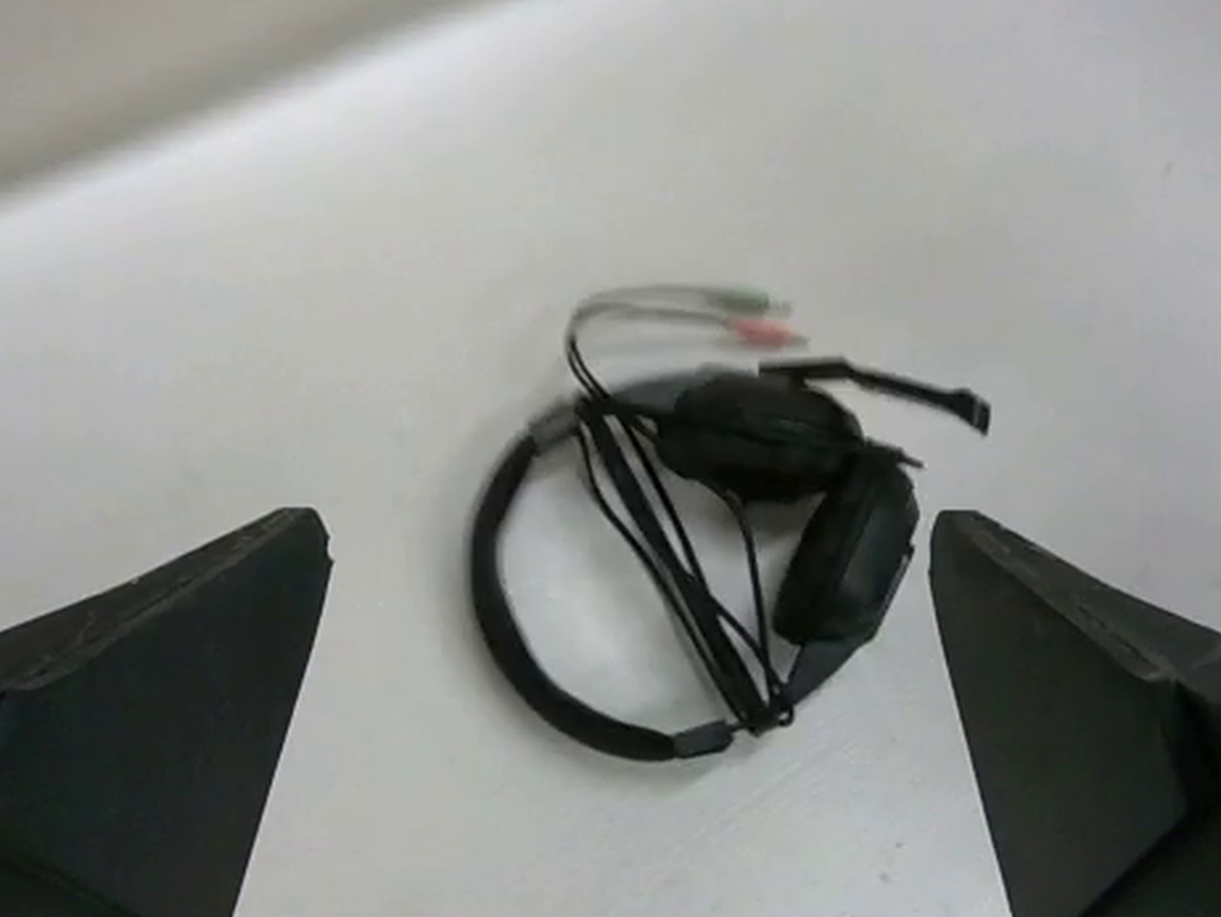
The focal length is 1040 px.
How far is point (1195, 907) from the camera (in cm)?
8.0
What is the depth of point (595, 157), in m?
0.584
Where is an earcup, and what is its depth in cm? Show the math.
Position in the image: (860, 537)
Opposite edges: (812, 640), (894, 462)
Size in pixels = √((894 − 812)² + (640 − 462)²) = 196 px
Physical size ≈ 8.7 cm
Distance = focal length × physical size / size in pixels = 1040 × 8.7 / 196 = 46.2 cm
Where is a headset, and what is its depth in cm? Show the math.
Position in the image: (759, 437)
Opposite edges: (522, 436), (882, 622)
Size in pixels = √((882 − 522)² + (622 − 436)²) = 405 px
Physical size ≈ 19.0 cm
Distance = focal length × physical size / size in pixels = 1040 × 19.0 / 405 = 48.8 cm
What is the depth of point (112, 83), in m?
0.493
